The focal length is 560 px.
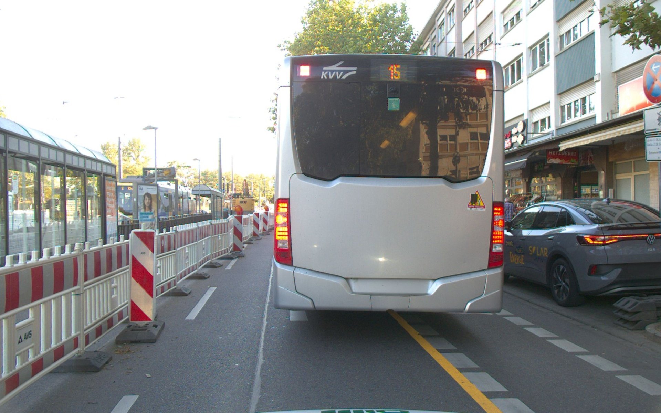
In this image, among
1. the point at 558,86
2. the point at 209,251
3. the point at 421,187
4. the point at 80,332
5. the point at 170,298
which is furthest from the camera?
the point at 558,86

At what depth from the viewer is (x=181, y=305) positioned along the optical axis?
27.5 feet

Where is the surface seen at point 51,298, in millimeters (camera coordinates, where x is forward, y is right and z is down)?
(4497, -2304, 732)

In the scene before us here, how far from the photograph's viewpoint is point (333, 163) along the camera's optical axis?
5856 mm

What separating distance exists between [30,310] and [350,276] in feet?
9.71

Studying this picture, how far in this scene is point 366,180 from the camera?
19.1ft

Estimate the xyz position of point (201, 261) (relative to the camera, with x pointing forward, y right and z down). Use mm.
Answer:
(12176, -2937, 1221)

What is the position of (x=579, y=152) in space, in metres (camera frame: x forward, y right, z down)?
(21.04, 9.23, -1.82)

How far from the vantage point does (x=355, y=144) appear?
5.91 metres

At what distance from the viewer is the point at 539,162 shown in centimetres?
2466

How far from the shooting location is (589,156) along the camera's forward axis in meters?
20.4

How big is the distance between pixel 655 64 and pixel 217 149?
54.2m

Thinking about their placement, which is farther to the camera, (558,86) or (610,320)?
(558,86)

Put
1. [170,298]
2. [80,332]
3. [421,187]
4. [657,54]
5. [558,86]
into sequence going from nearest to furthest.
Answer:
[80,332] → [421,187] → [657,54] → [170,298] → [558,86]

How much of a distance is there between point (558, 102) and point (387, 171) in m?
19.0

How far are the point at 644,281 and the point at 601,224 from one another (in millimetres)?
932

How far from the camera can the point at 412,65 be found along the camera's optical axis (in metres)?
5.97

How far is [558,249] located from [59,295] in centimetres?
715

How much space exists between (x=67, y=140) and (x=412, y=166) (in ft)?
35.9

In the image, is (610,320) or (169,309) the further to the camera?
(169,309)

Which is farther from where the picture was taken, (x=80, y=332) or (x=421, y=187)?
(x=421, y=187)

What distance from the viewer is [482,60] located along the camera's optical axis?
605cm

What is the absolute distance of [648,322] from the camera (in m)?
6.98
